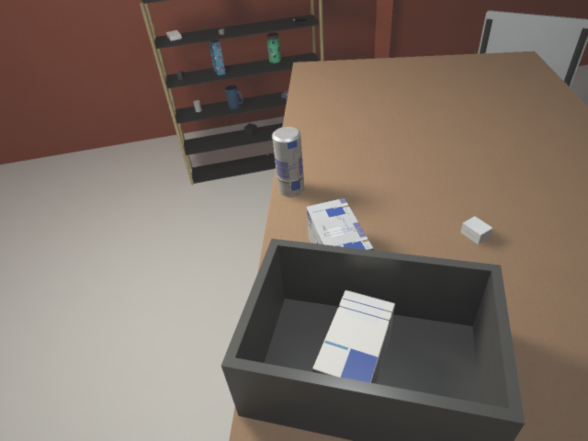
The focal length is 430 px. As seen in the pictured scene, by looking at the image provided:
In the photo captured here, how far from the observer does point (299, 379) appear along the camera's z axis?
1.456 ft

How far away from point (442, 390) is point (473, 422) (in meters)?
0.13

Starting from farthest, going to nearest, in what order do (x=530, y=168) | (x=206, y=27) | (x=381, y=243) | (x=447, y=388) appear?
(x=206, y=27) → (x=530, y=168) → (x=381, y=243) → (x=447, y=388)

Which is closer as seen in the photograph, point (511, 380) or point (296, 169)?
point (511, 380)

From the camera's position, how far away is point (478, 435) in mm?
431

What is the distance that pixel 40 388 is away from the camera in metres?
1.63

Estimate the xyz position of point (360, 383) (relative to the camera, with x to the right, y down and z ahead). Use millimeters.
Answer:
(67, 165, 436)

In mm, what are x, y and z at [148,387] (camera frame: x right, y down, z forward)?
(-541, 619, 1600)

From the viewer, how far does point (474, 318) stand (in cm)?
59.8

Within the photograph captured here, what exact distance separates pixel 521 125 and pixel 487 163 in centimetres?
19.5

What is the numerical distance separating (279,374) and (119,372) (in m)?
1.43

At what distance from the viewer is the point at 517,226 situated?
0.76 meters

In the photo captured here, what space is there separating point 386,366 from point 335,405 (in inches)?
5.45

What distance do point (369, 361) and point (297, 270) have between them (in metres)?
0.17

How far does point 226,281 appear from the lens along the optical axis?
1963 mm

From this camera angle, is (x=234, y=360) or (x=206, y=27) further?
(x=206, y=27)

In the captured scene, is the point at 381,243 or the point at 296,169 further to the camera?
the point at 296,169

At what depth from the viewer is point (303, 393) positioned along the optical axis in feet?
1.51

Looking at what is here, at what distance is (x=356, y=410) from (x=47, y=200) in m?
2.60

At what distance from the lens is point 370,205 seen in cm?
83.1

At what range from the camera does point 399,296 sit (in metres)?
0.60

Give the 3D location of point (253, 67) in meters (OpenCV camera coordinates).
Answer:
(-0.217, -0.812, 2.286)

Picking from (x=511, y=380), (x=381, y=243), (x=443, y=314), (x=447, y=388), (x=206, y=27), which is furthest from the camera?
(x=206, y=27)
